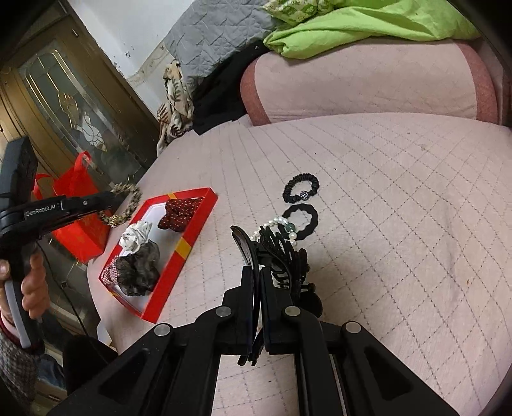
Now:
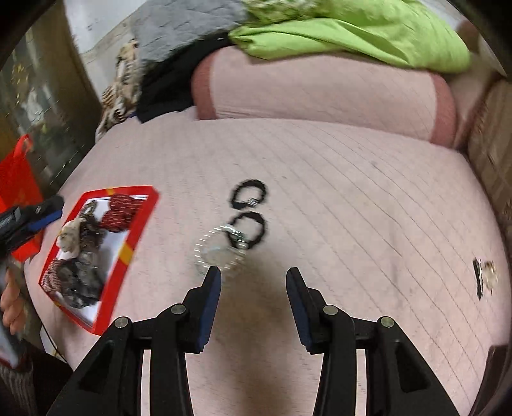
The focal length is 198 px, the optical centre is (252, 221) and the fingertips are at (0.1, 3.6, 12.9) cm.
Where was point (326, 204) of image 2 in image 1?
[377, 191]
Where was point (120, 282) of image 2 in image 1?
[175, 274]
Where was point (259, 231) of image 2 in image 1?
[311, 222]
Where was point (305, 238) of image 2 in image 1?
[357, 227]
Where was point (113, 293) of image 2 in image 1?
[167, 284]
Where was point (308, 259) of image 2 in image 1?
[359, 248]
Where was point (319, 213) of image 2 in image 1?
[370, 201]
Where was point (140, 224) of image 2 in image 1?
[198, 222]
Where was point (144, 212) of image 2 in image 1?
[202, 211]
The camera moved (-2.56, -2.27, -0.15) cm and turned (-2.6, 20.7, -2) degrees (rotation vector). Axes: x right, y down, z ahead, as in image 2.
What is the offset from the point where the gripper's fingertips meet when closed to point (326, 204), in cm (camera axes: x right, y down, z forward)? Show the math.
Match in image 1: (377, 191)
Lens distortion: too large to triangulate
Depth by eye ≈ 26.8 cm
Right of the camera ≈ 10.5 cm
Down from the camera ≈ -2.3 cm
Offset = (right, down, depth) - fingertips = (10.5, -2.3, 26.8) - (0.1, 3.6, 12.9) = (10.4, -5.9, 13.9) cm
Would closing now pinch that exact spot? no
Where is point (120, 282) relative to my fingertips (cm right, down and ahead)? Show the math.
Match in image 1: (175, 274)
Lens distortion: too large to triangulate
Depth by eye ≈ 23.4 cm
Right of the camera ≈ -19.6 cm
Down from the camera ≈ 9.1 cm
Offset = (right, down, depth) - fingertips = (-19.6, 9.1, 23.4) - (0.1, 3.6, 12.9) = (-19.7, 5.5, 10.5) cm
Would closing now pinch that exact spot? no
